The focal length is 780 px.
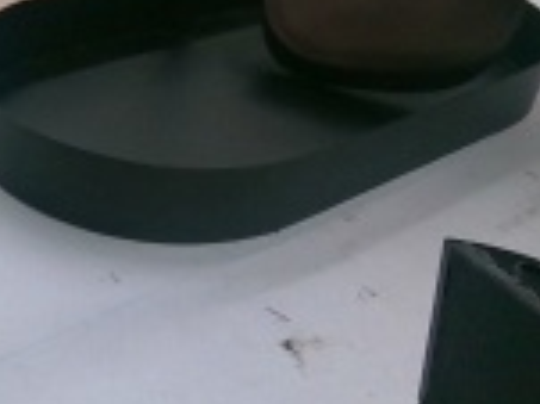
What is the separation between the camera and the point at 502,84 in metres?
0.35

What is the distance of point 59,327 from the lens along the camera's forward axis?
0.701 feet

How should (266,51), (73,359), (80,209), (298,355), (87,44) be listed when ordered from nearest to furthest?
(73,359), (298,355), (80,209), (87,44), (266,51)

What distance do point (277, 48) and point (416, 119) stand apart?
0.08 meters

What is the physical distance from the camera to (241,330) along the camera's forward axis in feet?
0.76

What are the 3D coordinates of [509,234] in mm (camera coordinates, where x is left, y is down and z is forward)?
(-84, 13, 306)

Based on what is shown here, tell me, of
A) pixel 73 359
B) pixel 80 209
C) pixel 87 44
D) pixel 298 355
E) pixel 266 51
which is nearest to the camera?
pixel 73 359

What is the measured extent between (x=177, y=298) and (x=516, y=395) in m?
0.15

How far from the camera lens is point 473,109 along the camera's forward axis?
0.34m

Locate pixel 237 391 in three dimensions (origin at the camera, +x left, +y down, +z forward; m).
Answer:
(0.009, 0.051, 0.210)

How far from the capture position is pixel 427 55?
35.6cm

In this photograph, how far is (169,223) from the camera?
0.25m

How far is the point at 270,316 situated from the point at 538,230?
12.4cm

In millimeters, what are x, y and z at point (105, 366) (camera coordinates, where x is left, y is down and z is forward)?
(45, 45, 205)

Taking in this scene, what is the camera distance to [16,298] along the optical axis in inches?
8.66

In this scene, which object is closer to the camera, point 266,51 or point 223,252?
point 223,252

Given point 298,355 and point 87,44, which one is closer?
point 298,355

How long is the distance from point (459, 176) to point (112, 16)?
17.0cm

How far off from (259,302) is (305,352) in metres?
0.02

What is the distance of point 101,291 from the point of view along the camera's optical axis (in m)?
0.23

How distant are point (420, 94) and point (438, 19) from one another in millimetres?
45

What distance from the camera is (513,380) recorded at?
0.315 ft

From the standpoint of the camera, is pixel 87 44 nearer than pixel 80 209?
No
